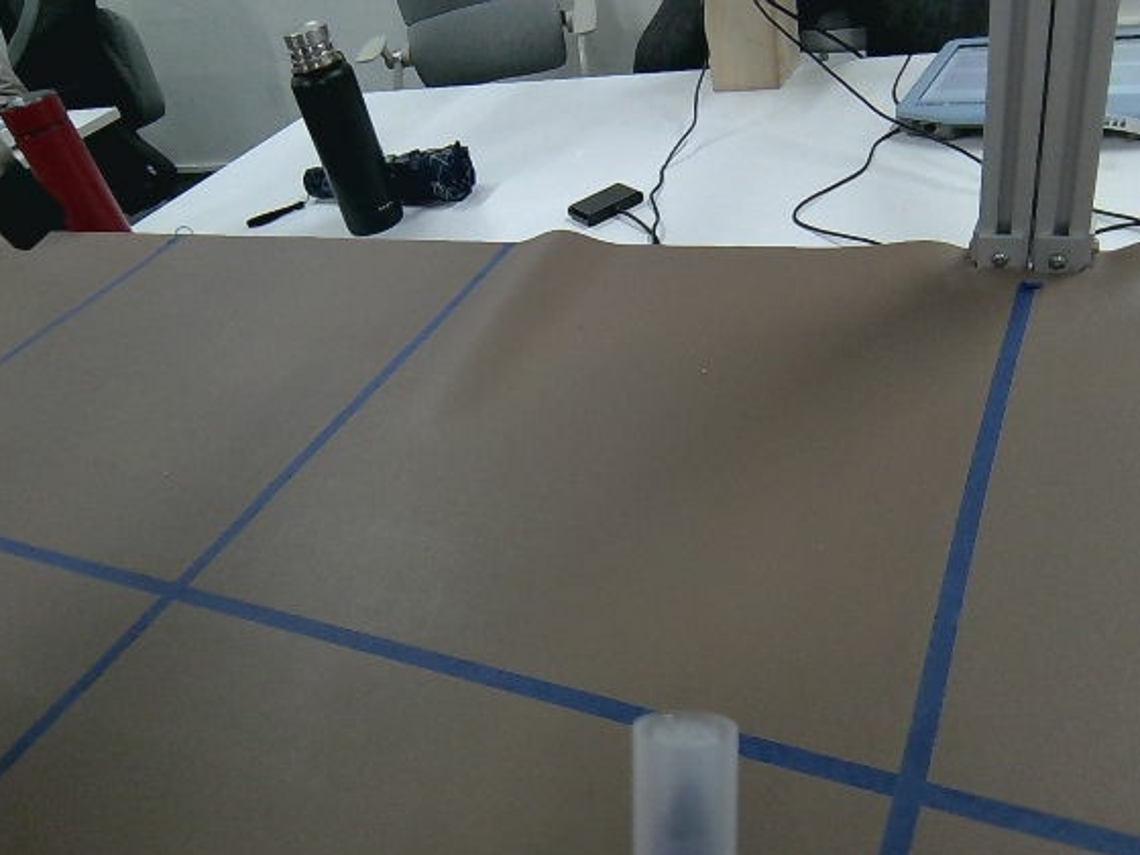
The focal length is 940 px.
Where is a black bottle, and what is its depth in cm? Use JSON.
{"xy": [326, 90], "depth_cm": 102.7}
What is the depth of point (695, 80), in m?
1.304
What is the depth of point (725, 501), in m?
0.490
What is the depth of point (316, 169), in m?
1.240
